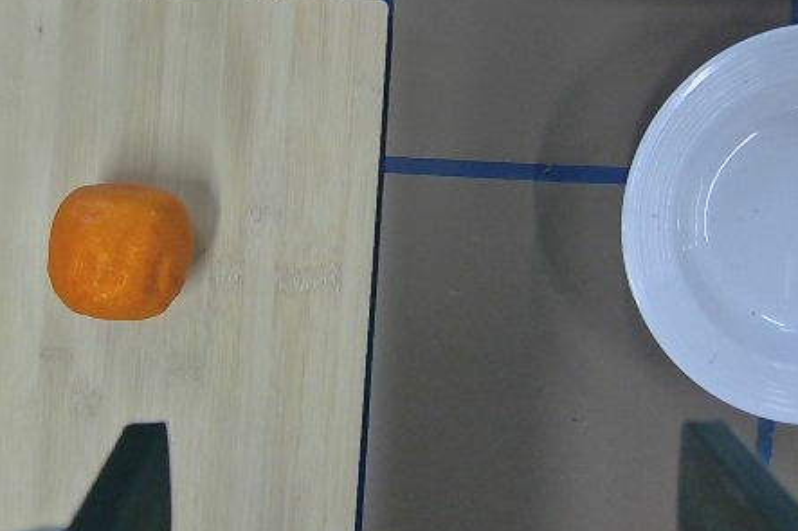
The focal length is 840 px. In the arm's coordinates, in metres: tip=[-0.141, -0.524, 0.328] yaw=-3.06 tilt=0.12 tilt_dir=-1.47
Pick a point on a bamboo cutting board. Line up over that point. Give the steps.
Bamboo cutting board: pixel (238, 103)
Spot straight below the gripper: (377, 250)
Offset right in the image ≈ -0.079 m
Offset up in the image ≈ 0.089 m
Image right, in the arm's axes = (cos(yaw), sin(yaw)) = (cos(-3.06), sin(-3.06)) = (-0.997, -0.082)
Image up, in the arm's axes = (-sin(yaw), cos(yaw)) = (0.082, -0.997)
Move = offset right * image right + offset up * image up = -0.079 * (-0.997, -0.082) + 0.089 * (0.082, -0.997) = (0.086, -0.082) m
Goal = tip + move = (-0.141, -0.524) + (0.086, -0.082) = (-0.055, -0.606) m
Distance to move = sqrt(0.086^2 + (-0.082)^2) = 0.119 m
Lined up already (within 0.02 m)? 0.119 >= 0.02, so no
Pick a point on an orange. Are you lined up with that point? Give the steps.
Orange: pixel (121, 242)
Spot straight below the gripper: (377, 250)
Offset right in the image ≈ -0.129 m
Offset up in the image ≈ 0.016 m
Image right, in the arm's axes = (cos(yaw), sin(yaw)) = (cos(-3.06), sin(-3.06)) = (-0.997, -0.082)
Image up, in the arm's axes = (-sin(yaw), cos(yaw)) = (0.082, -0.997)
Move = offset right * image right + offset up * image up = -0.129 * (-0.997, -0.082) + 0.016 * (0.082, -0.997) = (0.130, -0.005) m
Goal = tip + move = (-0.141, -0.524) + (0.130, -0.005) = (-0.011, -0.529) m
Distance to move = sqrt(0.130^2 + (-0.005)^2) = 0.130 m
Lined up (within 0.02 m)? 0.130 >= 0.02, so no
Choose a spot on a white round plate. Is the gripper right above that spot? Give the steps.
White round plate: pixel (770, 224)
Spot straight below the gripper: (377, 250)
Offset right in the image ≈ 0.228 m
Offset up in the image ≈ 0.012 m
Image right, in the arm's axes = (cos(yaw), sin(yaw)) = (cos(-3.06), sin(-3.06)) = (-0.997, -0.082)
Image up, in the arm's axes = (-sin(yaw), cos(yaw)) = (0.082, -0.997)
Move = offset right * image right + offset up * image up = 0.228 * (-0.997, -0.082) + 0.012 * (0.082, -0.997) = (-0.226, -0.031) m
Goal = tip + move = (-0.141, -0.524) + (-0.226, -0.031) = (-0.367, -0.555) m
Distance to move = sqrt((-0.226)^2 + (-0.031)^2) = 0.228 m
Lined up (within 0.02 m)? 0.228 >= 0.02, so no
